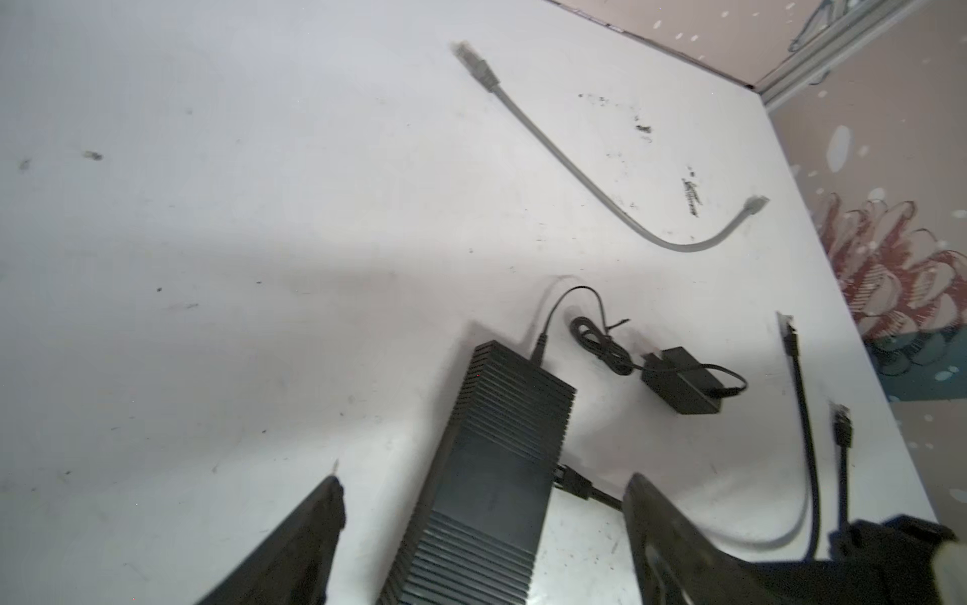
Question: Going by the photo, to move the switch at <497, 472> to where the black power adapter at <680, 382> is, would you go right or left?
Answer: right

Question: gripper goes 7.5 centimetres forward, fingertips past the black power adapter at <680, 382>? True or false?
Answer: false

